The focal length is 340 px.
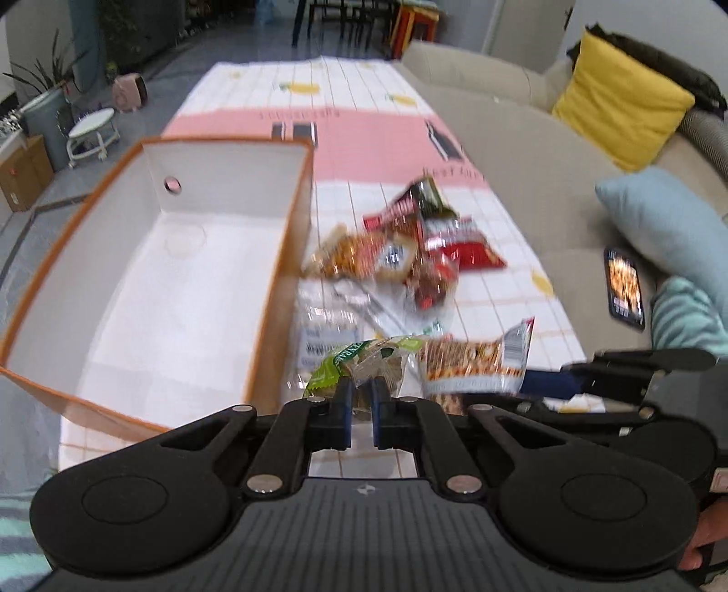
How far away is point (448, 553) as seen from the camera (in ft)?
0.141

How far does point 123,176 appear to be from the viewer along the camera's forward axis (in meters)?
0.279

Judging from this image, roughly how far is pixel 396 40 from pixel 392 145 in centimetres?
253.0

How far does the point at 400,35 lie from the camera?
2.126 m

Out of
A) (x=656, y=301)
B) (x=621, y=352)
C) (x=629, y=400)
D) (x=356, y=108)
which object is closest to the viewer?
(x=629, y=400)

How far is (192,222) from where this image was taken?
0.381 m

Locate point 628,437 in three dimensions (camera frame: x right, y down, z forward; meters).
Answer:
(0.103, 0.052, 0.096)

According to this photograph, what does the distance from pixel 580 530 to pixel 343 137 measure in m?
0.620

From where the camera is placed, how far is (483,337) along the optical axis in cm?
34.9

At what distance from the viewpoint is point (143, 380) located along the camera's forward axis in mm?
263

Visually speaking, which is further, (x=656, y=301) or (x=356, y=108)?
(x=356, y=108)

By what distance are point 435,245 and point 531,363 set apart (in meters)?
0.174

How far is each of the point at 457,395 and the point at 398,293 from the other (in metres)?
0.164

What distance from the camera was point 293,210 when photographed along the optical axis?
25.2 cm

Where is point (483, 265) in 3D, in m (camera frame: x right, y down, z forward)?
(0.145, -0.049, 0.400)

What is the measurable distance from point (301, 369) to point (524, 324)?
0.182 metres

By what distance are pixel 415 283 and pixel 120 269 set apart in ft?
1.071

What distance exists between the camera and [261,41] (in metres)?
2.546

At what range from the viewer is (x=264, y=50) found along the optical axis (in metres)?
2.313

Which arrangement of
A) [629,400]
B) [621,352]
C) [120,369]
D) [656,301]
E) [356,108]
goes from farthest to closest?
[356,108], [656,301], [120,369], [621,352], [629,400]

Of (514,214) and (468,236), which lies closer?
(468,236)

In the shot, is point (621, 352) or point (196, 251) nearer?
point (621, 352)

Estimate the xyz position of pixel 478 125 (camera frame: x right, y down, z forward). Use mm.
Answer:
(271, -432, 701)
